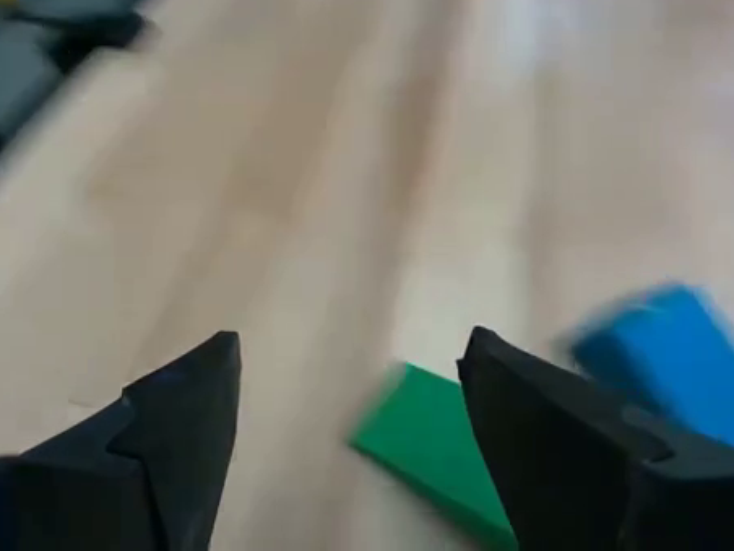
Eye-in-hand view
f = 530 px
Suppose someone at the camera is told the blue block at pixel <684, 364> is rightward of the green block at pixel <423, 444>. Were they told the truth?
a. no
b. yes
b
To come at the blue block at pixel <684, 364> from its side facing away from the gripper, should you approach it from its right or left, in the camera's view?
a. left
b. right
b
